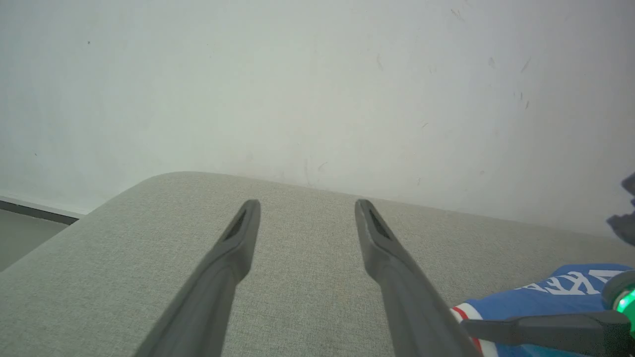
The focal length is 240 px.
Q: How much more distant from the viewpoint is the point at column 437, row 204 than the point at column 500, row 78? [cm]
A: 13.5
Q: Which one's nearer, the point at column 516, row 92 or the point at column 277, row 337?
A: point at column 277, row 337
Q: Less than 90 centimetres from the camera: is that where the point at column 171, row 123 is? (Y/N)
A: Y
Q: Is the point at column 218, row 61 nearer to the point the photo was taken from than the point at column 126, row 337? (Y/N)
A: N
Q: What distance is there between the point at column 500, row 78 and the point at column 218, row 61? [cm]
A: 56.1
